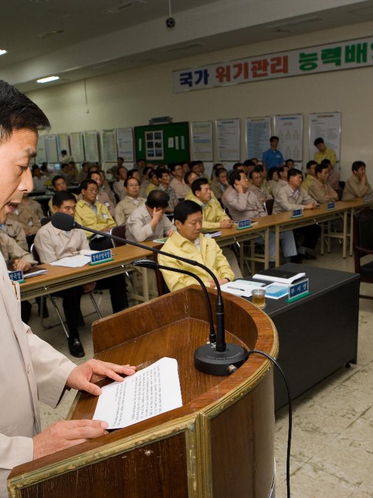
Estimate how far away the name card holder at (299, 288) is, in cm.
251.0
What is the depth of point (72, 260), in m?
3.533
